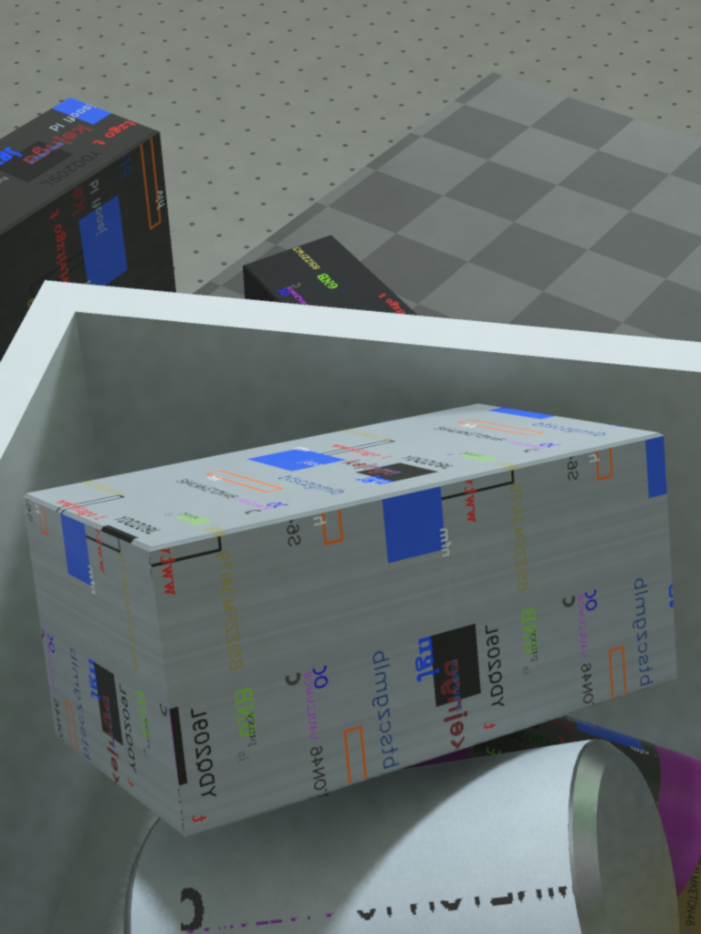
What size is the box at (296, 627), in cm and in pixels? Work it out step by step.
Actual span ≈ 15.2 cm
Endpoints: (48, 677), (669, 553)
Span in the image = √((669 − 48)² + (677 − 553)²) = 633 px
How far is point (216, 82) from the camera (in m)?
2.325
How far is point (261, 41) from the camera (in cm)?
241.9
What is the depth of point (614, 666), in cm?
37.6
